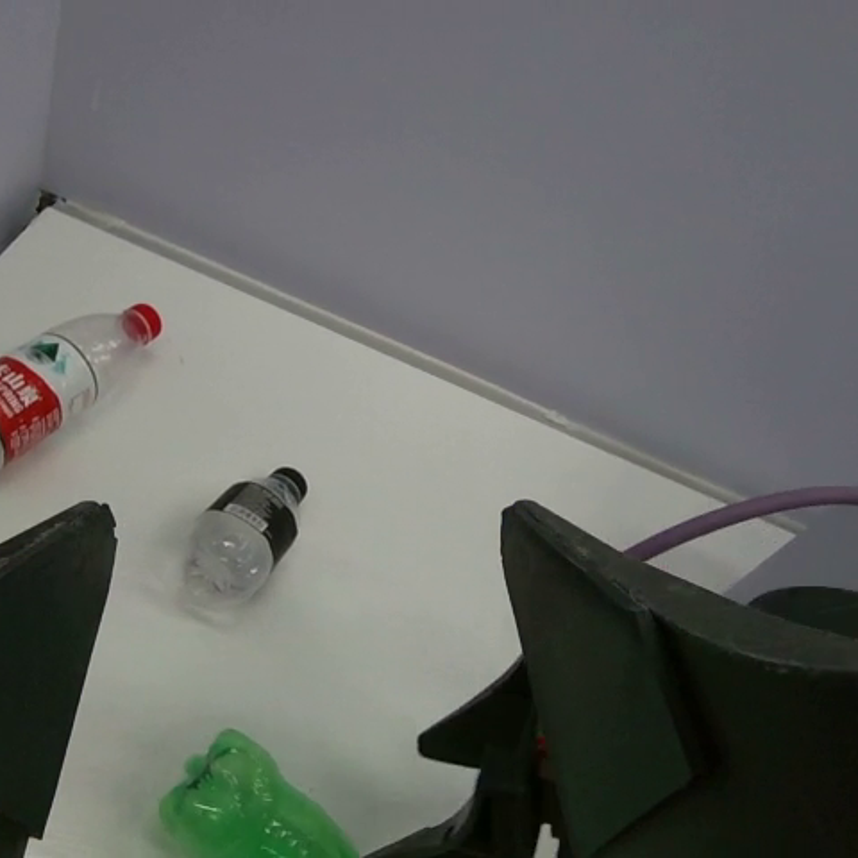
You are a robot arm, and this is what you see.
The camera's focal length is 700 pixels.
To guard the white-and-red label seen at 38,385 against a sideways collision with the green bottle seen at 233,808, on which side of the white-and-red label seen at 38,385 should a bumper go, right or left? -> Right
Taking max over x of the image's centre point and the green bottle seen at 233,808, which would be picked, the object or the centre? -> The centre
Suppose the white-and-red label seen at 38,385 and a cup placed at the exact middle of the image trade positions. Which way does the cup travel, left or right? -> Left
